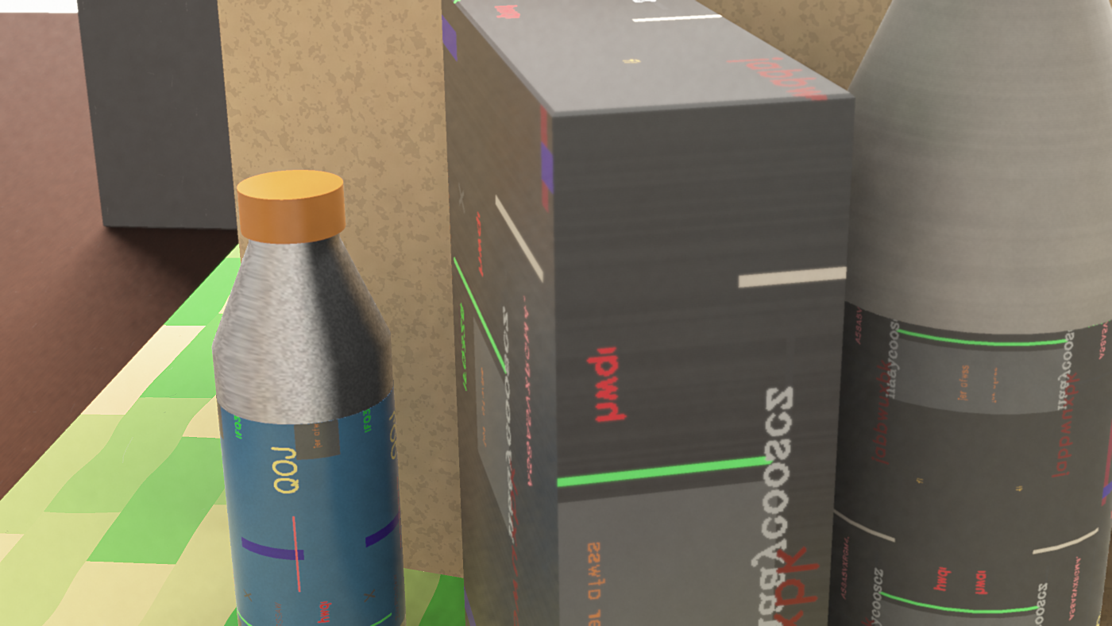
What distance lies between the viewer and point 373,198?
0.520m

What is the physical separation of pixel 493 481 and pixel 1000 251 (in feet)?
0.488

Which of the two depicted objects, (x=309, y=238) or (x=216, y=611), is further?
(x=216, y=611)

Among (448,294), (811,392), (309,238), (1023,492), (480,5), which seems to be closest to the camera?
(811,392)

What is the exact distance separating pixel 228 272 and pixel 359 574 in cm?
41.2

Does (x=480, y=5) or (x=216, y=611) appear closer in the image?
(x=480, y=5)

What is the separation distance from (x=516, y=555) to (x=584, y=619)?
5.4 centimetres

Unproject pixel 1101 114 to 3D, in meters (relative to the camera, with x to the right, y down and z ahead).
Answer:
(0.120, -0.043, 0.354)

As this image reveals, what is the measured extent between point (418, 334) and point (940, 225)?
219 mm

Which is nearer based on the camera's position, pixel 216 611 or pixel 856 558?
pixel 856 558

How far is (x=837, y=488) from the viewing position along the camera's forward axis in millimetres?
400

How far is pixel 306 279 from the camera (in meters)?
0.454

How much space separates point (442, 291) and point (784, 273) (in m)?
0.211

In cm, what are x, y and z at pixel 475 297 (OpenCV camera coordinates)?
(-2.2, -0.4, 43.4)

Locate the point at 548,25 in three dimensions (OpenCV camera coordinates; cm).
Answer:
(-0.2, -6.9, 39.0)

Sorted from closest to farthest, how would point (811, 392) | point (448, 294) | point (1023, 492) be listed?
point (811, 392) < point (1023, 492) < point (448, 294)

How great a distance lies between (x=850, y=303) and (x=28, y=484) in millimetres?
379

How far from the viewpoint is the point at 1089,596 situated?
0.399m

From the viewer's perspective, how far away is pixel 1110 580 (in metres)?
0.482

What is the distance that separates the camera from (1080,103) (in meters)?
0.352

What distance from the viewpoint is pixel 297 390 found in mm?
454

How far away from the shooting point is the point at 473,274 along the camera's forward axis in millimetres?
433

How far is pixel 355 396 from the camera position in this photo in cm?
46.2
